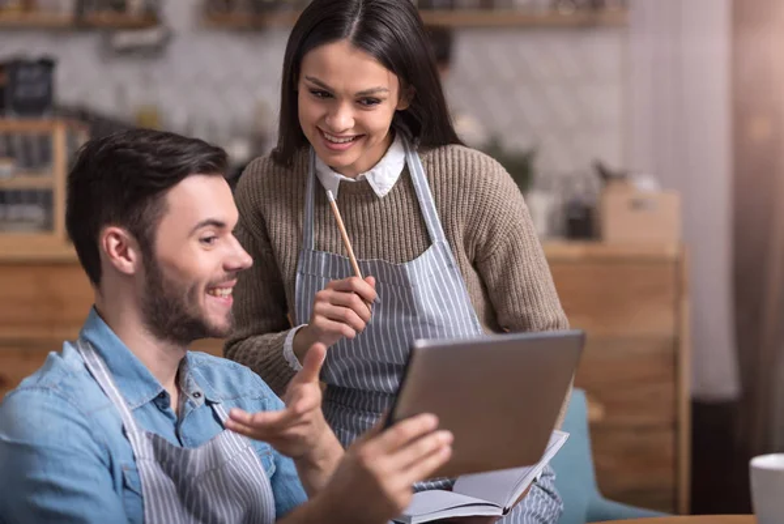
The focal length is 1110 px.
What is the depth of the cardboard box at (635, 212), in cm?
407.4
